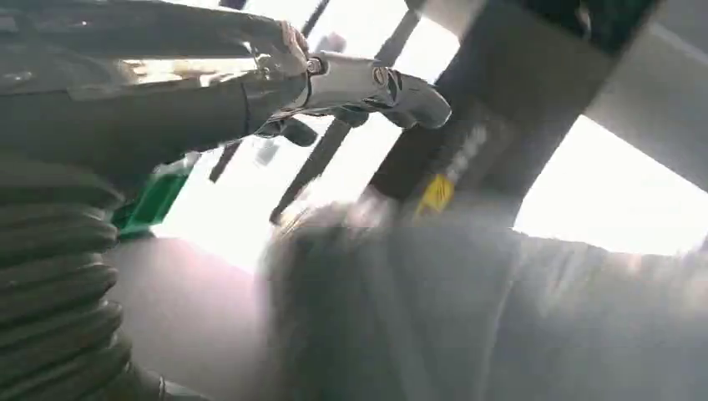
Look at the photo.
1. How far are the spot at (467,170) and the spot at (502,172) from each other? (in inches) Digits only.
1.4
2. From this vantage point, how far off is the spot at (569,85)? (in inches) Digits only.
14.5
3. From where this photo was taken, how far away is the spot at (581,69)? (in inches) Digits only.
14.4
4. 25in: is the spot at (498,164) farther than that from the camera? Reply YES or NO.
NO.
